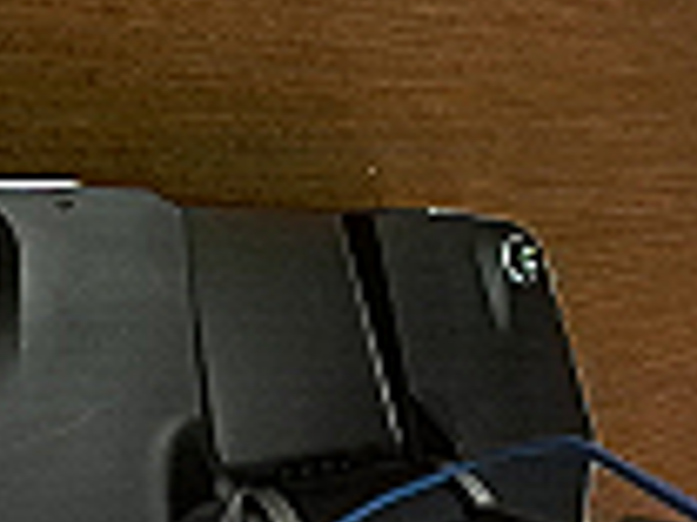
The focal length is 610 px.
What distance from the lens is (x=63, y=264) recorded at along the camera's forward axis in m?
0.459

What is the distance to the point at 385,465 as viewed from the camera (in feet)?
1.663

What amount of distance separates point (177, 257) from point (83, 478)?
0.181m

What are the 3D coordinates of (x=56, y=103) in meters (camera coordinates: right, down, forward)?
(-0.364, -0.197, 0.754)

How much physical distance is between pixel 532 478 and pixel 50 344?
46.2 centimetres

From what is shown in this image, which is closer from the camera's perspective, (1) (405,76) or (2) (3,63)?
(2) (3,63)

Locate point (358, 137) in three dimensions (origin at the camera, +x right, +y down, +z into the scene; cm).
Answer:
(1.3, -16.3, 80.7)

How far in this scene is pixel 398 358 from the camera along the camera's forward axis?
0.575 metres

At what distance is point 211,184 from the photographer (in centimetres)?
69.1

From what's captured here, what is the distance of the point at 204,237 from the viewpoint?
573 mm

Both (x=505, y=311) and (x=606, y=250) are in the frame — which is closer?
(x=505, y=311)

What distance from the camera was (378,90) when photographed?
896 mm

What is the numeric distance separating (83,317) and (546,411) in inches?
18.35

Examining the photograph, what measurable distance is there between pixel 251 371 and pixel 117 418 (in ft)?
0.411

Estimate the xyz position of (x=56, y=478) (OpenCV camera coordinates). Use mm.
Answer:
(-203, 152, 416)

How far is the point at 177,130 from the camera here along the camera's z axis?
78.9 cm

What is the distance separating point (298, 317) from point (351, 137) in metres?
0.318

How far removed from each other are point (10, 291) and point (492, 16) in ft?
2.896

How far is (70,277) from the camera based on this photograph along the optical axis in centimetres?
45.8

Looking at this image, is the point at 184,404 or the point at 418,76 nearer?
the point at 184,404

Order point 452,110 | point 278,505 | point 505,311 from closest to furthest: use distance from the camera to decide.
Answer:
1. point 278,505
2. point 505,311
3. point 452,110

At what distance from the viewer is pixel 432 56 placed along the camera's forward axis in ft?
3.243

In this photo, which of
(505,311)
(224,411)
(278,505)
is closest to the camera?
(278,505)
